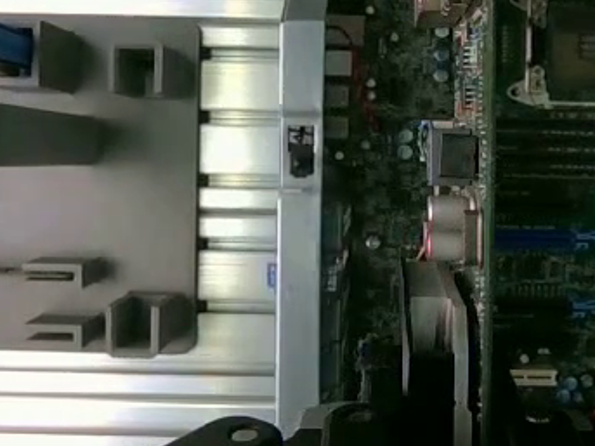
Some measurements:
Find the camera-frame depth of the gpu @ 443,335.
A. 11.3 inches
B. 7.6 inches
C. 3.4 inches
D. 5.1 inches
D. 5.1 inches
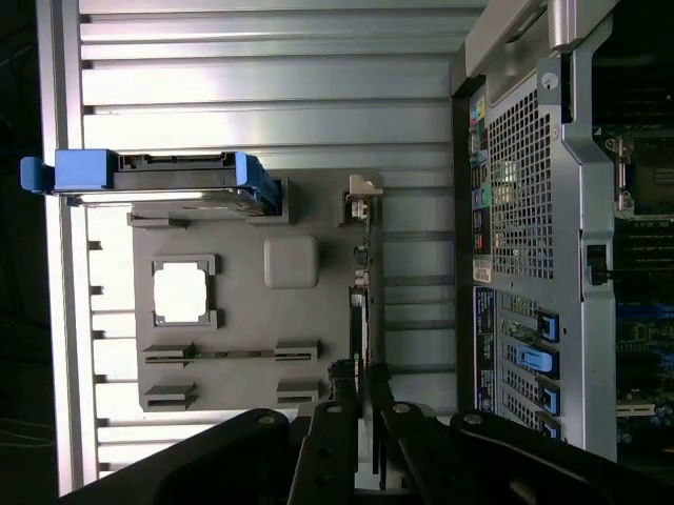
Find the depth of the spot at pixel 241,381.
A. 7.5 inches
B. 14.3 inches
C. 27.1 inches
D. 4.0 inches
B. 14.3 inches
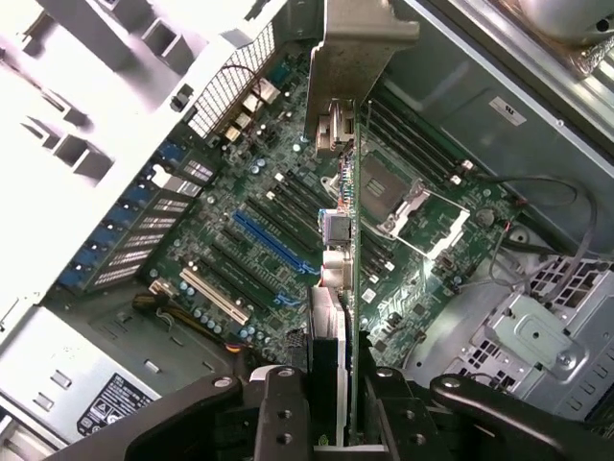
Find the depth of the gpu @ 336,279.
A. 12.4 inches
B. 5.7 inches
B. 5.7 inches
